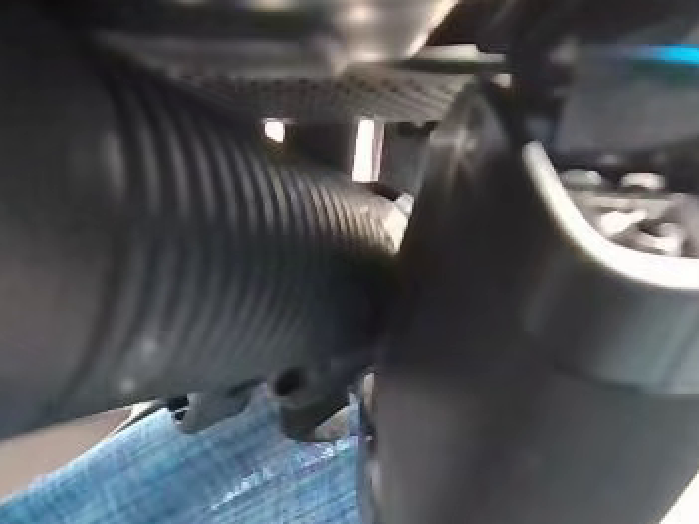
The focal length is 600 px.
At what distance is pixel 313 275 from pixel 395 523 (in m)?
0.035

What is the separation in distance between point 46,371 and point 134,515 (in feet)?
0.393

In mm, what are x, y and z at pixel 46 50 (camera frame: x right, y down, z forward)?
(-24, -17, 46)

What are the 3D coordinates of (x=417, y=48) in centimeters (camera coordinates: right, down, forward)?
(0.7, -2.3, 7.0)

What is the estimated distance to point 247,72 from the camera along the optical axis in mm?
66

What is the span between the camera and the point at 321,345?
7.8 centimetres

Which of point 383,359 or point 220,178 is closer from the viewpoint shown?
point 220,178

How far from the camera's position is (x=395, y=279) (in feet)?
0.270

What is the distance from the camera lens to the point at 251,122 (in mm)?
72

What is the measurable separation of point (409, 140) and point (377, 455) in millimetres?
56

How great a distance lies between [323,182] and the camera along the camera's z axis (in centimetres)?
7.8

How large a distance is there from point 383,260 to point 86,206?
4.8 centimetres

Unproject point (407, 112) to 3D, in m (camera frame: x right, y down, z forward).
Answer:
(0.008, -0.021, 0.092)

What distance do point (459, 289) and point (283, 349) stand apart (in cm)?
2.2

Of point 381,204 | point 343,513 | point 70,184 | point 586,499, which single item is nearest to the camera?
point 70,184

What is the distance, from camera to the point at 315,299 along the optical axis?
7.3 cm

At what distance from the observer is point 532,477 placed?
0.210ft

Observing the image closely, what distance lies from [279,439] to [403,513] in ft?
0.255

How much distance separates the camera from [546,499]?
65 mm

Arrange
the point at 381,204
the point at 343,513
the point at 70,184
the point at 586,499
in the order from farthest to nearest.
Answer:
the point at 343,513, the point at 381,204, the point at 586,499, the point at 70,184

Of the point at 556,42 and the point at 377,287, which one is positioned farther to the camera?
the point at 377,287

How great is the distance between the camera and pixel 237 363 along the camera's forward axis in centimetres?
6.6

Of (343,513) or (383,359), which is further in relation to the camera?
(343,513)
